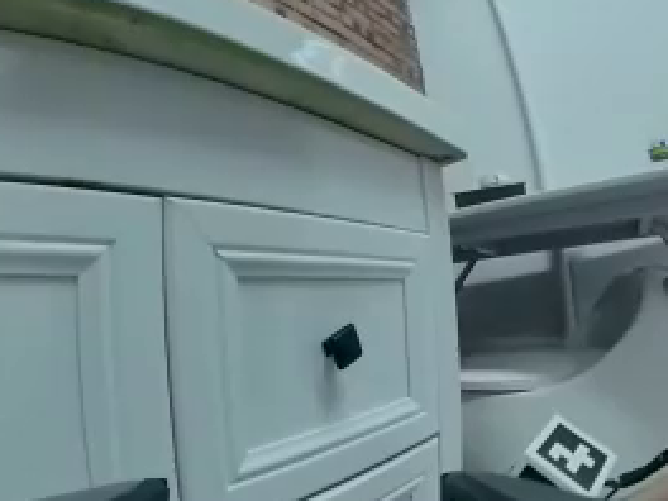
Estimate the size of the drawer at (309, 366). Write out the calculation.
Physical size ~ 22.0 cm
Edge pixels: (305, 215), (313, 493)
Size in the image = sqrt((313 - 305)**2 + (493 - 215)**2) = 278 px
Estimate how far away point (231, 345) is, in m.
0.252
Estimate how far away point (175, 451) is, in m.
0.220
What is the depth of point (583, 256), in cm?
99.8
